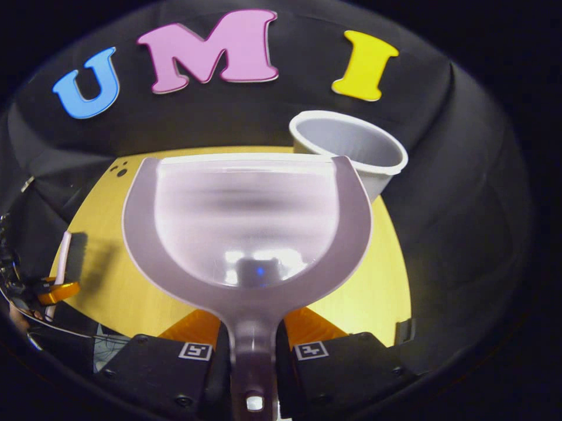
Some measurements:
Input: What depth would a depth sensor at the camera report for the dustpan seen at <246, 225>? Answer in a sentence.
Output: Seen from the camera, the dustpan seen at <246, 225> lies at a depth of 16.0 centimetres.
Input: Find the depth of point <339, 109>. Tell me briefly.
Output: Point <339, 109> sits 50.0 centimetres from the camera.
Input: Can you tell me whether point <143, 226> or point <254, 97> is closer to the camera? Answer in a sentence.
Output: Comparing point <143, 226> and point <254, 97>, the smaller distance from the camera belongs to point <143, 226>.
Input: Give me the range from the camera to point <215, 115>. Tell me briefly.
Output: The scene depth at point <215, 115> is 51.5 centimetres.
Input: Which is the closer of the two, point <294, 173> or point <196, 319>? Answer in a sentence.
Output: Looking at point <294, 173> and point <196, 319>, what sits nearer the lens is point <196, 319>.
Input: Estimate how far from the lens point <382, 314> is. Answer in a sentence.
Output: From where the picture was taken, point <382, 314> is about 33.8 centimetres away.
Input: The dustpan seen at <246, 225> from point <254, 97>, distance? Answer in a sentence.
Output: The straight-line distance between the dustpan seen at <246, 225> and point <254, 97> is 50.6 centimetres.
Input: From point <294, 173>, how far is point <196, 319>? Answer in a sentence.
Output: Taking depth into account, point <294, 173> and point <196, 319> are 15.8 centimetres apart.
